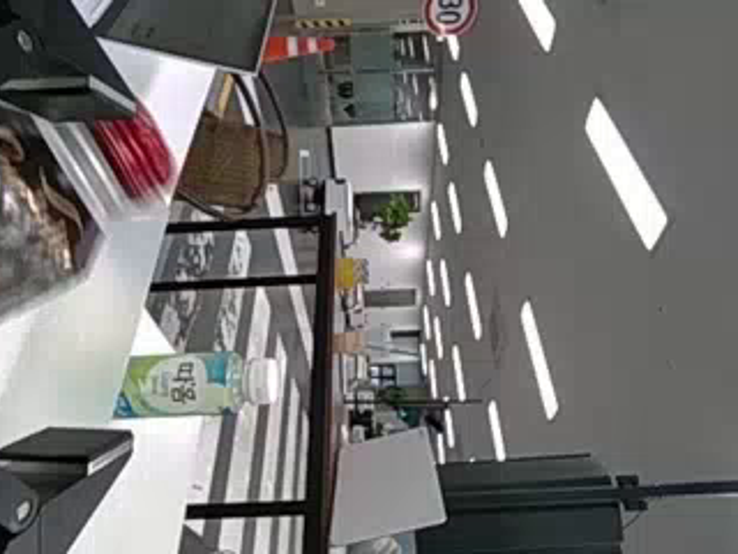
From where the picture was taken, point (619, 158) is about 3.19 m away.
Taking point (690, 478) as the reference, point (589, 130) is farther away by 1.04 m.
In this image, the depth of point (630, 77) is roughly 3.10 m.
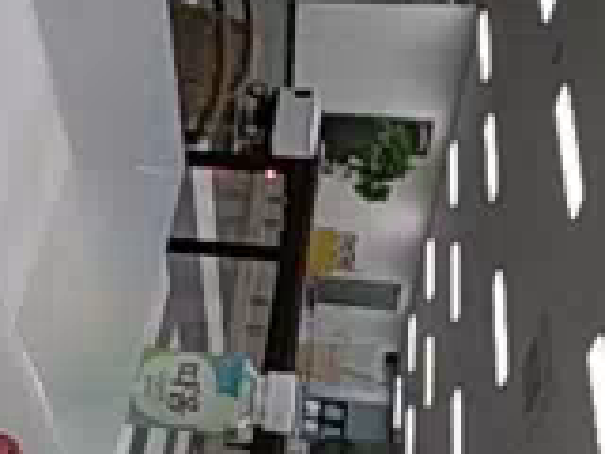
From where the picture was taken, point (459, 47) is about 7.79 m away.
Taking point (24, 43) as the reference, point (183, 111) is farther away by 1.15 m.
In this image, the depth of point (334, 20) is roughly 7.91 m.
